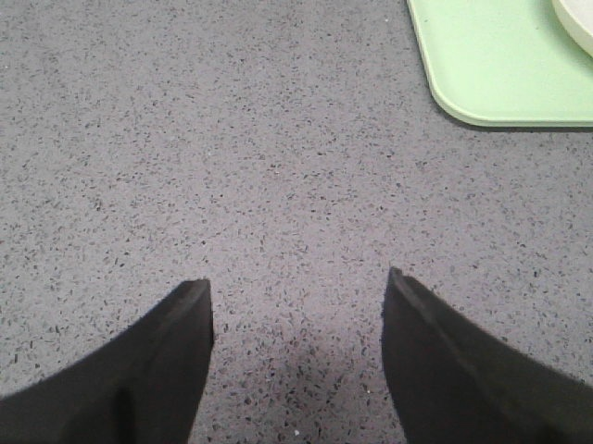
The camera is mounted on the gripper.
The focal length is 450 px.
Input: Give the 3D distance separating the spot at column 400, row 217 and the spot at column 412, row 318. Use metres. Round it. Digits only.
Output: 0.17
Input: From where the camera stands, is the spot at column 43, row 314 or the spot at column 412, row 318 closer?
Output: spot at column 412, row 318
Input: Estimate the camera's range to the spot at column 51, row 191. Use metres. Round it. Digits only.
Output: 0.27
